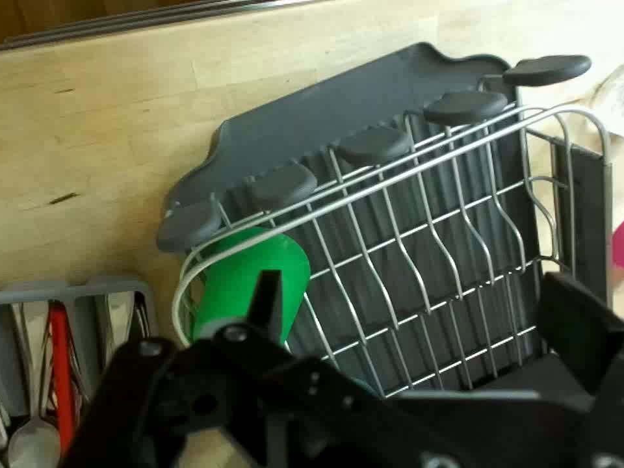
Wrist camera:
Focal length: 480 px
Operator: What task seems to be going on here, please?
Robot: The gripper seems to be placing a green item in the dish rack or taking it out.
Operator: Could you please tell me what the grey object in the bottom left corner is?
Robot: A cutlery tray holding utensils
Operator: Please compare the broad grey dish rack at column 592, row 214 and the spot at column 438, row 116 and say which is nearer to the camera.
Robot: Should be the spot at column 438, row 116.
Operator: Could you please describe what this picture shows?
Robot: A black robotic gripper is over a metal dish rack with a dark grey tray and a green item in it, on a light wooden surface beside a grey tray of cutlery.
